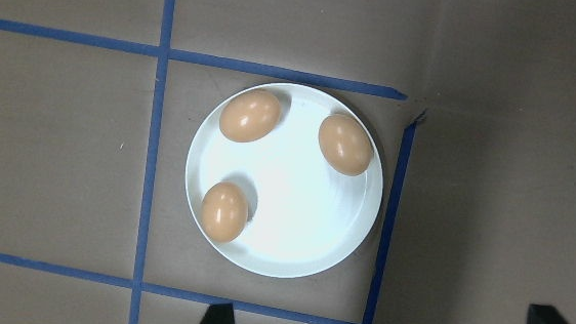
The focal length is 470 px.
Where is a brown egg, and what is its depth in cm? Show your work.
Pixel: (223, 212)
Endpoints: (224, 181), (224, 241)
Apparent size = 241 - 181 = 60 px
Actual size: about 5.5 cm
Distance = focal length * actual size / apparent size = 470 * 5.5 / 60 = 43.1 cm
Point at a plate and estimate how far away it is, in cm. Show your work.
Pixel: (313, 213)
Endpoints: (186, 180), (381, 180)
Apparent size = 381 - 186 = 195 px
Actual size: about 18.9 cm
Distance = focal length * actual size / apparent size = 470 * 18.9 / 195 = 45.6 cm
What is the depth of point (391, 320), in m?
0.483
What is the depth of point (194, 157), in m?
0.457
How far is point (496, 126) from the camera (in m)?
0.444
